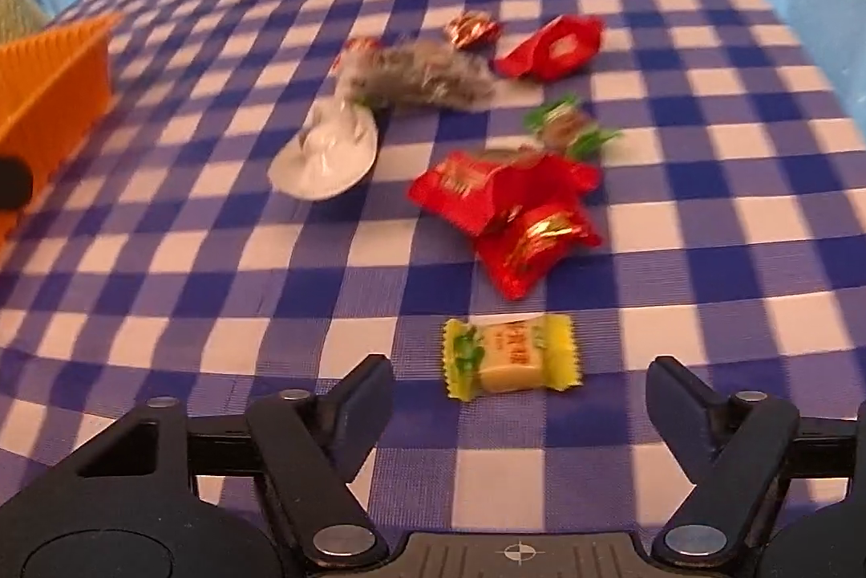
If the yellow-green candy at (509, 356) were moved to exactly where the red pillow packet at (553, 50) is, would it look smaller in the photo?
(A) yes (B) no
A
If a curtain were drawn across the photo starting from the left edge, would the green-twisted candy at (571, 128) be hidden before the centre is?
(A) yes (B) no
B
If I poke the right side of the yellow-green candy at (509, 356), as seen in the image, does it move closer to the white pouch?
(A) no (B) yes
B
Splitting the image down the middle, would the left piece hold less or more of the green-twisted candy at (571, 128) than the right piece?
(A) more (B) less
B
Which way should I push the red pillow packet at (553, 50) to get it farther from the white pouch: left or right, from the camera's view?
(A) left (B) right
B
